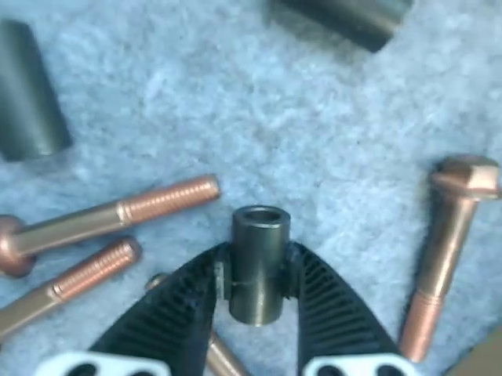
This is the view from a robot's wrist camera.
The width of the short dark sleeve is 0.016 m.
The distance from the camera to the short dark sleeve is 0.100 m.
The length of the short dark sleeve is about 0.037 m.
